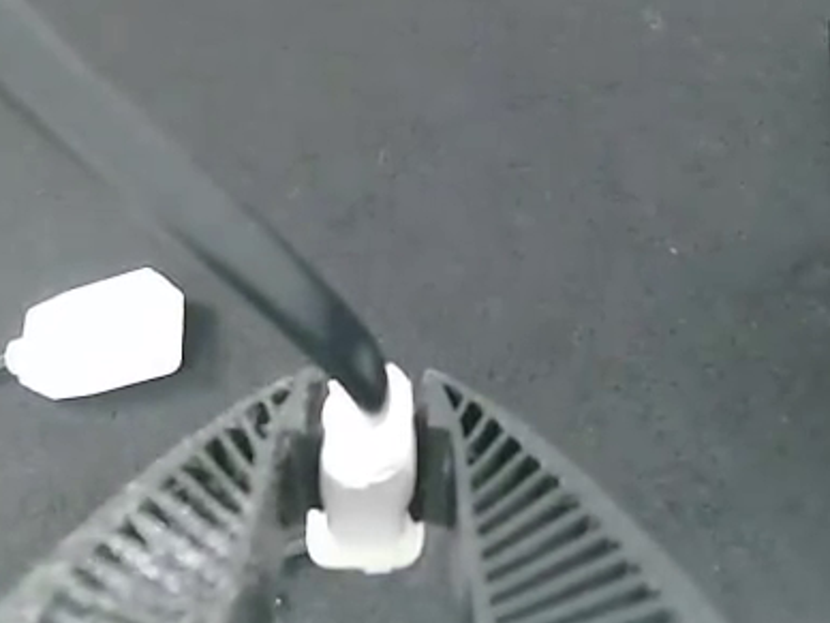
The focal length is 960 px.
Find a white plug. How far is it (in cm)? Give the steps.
Pixel: (366, 493)
Edges: (319, 467), (416, 467)
Size in pixels = 416 - 319 = 97 px
True size ≈ 1.2 cm
Depth = focal length × true size / size in pixels = 960 × 1.2 / 97 = 11.9 cm
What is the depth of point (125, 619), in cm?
8.6
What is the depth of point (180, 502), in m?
0.101
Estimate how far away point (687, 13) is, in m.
0.311
